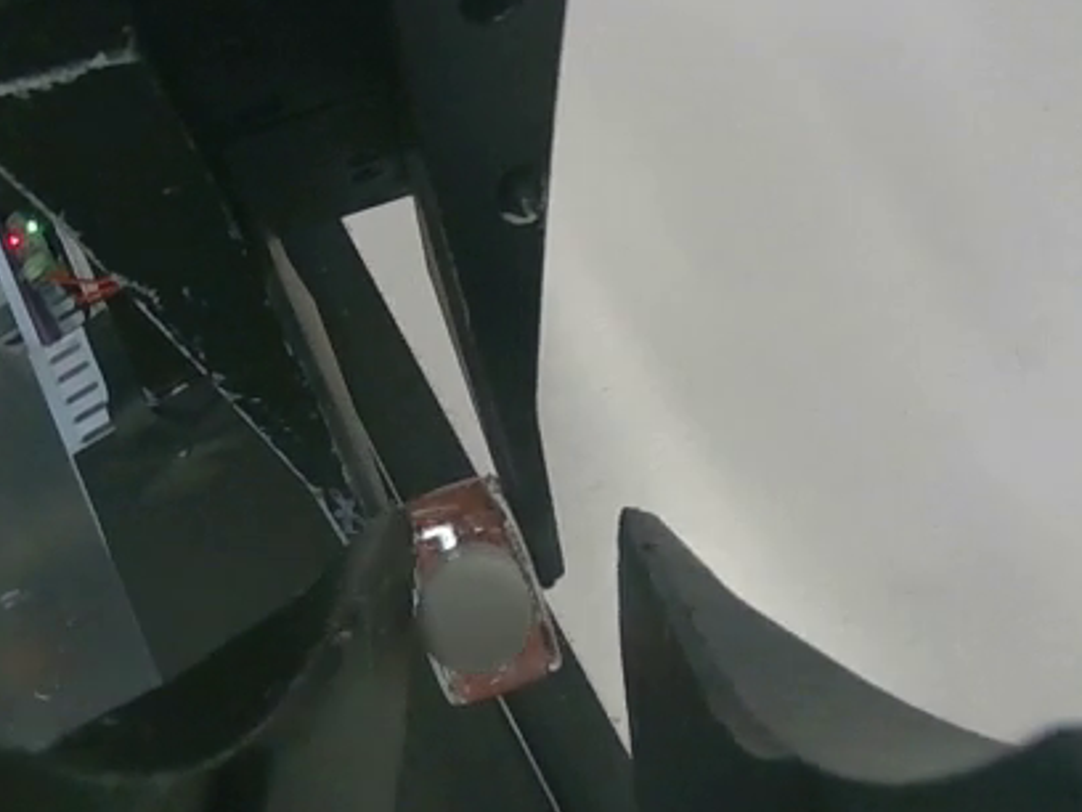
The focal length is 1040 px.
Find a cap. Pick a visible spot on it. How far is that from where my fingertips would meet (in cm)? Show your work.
Where the fingertips would meet: pixel (515, 534), depth ≈ 14.9 cm
Cap: pixel (473, 606), depth ≈ 16.4 cm
Forward = object depth − fingertip depth = 16.4 − 14.9 = 1.5 cm
Right of the fingertips ≈ -0.7 cm
Down from the fingertips ≈ 1.3 cm
Straight-line distance = √(forward² + right² + down²) = √(1.5² + (-0.7)² + 1.3²) = 2.1 cm
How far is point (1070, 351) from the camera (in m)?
0.434
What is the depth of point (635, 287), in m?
0.469
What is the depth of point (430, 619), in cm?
16.4
